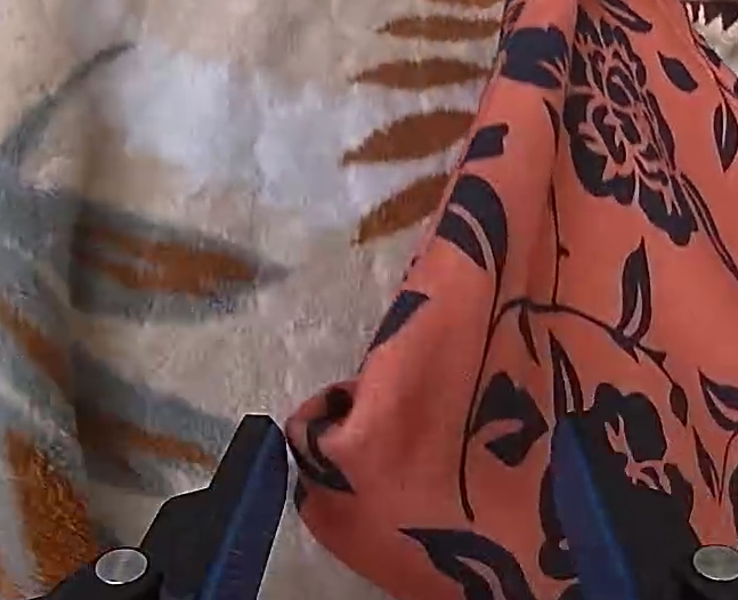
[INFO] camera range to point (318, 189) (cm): 18.9
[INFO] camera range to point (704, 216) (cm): 22.7
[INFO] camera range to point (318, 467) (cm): 11.9
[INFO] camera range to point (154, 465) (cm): 15.2
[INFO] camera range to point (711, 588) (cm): 7.1
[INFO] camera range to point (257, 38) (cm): 18.5
